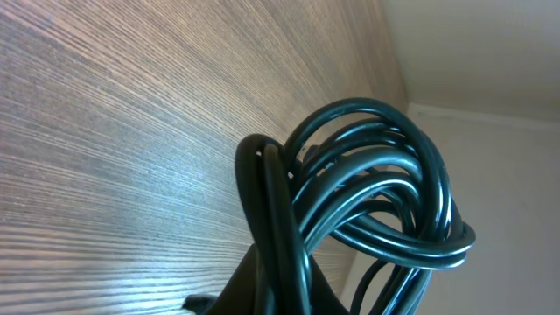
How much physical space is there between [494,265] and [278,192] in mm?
845

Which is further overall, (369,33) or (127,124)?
(369,33)

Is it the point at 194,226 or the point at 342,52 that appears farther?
the point at 342,52

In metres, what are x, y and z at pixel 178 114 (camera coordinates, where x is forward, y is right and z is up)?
(0.271, -0.098, 0.042)

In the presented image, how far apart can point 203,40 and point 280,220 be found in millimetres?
249

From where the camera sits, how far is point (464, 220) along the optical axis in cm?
75.2

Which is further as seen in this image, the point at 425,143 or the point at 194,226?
the point at 194,226

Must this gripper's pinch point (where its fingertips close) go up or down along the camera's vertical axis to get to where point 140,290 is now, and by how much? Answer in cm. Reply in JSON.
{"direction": "down", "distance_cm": 10.0}

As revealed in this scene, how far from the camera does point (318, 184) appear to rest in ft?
0.323

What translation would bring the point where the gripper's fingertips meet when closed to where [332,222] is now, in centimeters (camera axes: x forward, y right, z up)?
(0.2, 1.9, 1.2)

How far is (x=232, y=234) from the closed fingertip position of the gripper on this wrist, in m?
0.295

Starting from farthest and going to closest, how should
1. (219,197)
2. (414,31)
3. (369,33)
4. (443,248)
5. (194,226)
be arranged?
(414,31)
(369,33)
(219,197)
(194,226)
(443,248)

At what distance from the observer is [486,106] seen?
77.6 cm

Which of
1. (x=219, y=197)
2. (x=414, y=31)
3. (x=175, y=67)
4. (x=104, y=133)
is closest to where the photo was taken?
(x=104, y=133)

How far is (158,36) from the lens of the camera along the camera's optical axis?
0.239m

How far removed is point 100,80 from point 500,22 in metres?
0.651

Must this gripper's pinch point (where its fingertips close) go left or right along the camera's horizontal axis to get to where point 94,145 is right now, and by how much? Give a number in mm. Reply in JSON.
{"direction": "left", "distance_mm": 145}

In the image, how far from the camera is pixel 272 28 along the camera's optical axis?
34.3 cm

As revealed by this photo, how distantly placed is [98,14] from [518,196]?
92.0cm

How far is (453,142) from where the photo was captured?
0.827 metres

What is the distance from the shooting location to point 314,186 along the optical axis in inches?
3.86

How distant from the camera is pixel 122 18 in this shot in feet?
0.704

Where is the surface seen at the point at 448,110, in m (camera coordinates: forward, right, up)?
(0.862, 0.512, 0.146)

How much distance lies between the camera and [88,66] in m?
0.205

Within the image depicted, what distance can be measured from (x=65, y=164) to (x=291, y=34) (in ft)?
0.962

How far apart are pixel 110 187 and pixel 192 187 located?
83 millimetres

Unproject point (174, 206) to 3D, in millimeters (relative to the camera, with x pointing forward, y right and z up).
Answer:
(293, -110, -49)
